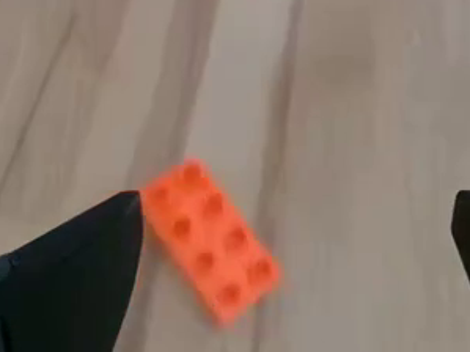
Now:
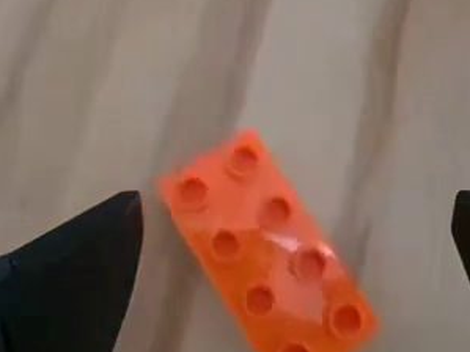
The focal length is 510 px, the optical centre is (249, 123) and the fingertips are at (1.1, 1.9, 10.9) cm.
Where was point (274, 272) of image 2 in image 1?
[213, 244]
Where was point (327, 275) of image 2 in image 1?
[247, 244]
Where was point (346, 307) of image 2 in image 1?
[260, 262]
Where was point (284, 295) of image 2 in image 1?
[220, 257]
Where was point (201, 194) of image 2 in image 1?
[165, 198]
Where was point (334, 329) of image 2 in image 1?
[254, 270]
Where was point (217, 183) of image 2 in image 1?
[175, 191]
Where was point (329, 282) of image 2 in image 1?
[248, 247]
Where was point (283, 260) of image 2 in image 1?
[219, 236]
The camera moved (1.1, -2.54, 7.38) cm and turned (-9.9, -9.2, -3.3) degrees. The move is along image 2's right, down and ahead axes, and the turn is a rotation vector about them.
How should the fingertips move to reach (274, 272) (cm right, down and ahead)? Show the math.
Same point in image 1: (213, 244)
Lens distortion: small
With the camera's turn undone = (213, 244) rotated by (9.9, 9.2, 3.3) degrees = (291, 154)
Shift in y = 154 - 272 = -118 px
Pixels from centre = 154 - 123 = 31 px
Depth = (focal length * move down - pixels from centre * move ahead) / shift = (510 * (-2.54) - 31 * 7.38) / (-118) = (-1295.4 - 228.78) / (-118) = -1524.18 / (-118) = 12.9 cm
Right of the camera = (x - centre x) * depth / focal length = (274 - 249) * 12.9 / 510 = 0.6 cm
Down from the camera = (y - centre y) * depth / focal length = (272 - 123) * 12.9 / 510 = 3.8 cm
Offset = (right, down, depth) - fingertips = (0.6, 3.8, 12.9) - (1.1, 1.9, 10.9) = (-0.5, 1.9, 2.0) cm
Between the fingers? no
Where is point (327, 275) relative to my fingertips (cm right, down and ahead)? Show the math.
Same point in image 1: (247, 244)
Lens distortion: small
With the camera's turn undone = (247, 244) rotated by (9.9, 9.2, 3.3) degrees = (324, 156)
Shift in y = 156 - 275 = -119 px
Pixels from centre = 156 - 123 = 33 px
Depth = (focal length * move down - pixels from centre * move ahead) / shift = (510 * (-2.54) - 33 * 7.38) / (-119) = (-1295.4 - 243.54) / (-119) = -1538.94 / (-119) = 12.9 cm
Right of the camera = (x - centre x) * depth / focal length = (327 - 249) * 12.9 / 510 = 2.0 cm
Down from the camera = (y - centre y) * depth / focal length = (275 - 123) * 12.9 / 510 = 3.8 cm
Offset = (right, down, depth) - fingertips = (2.0, 3.8, 12.9) - (1.1, 1.9, 10.9) = (0.9, 1.9, 2.0) cm
Between the fingers? no
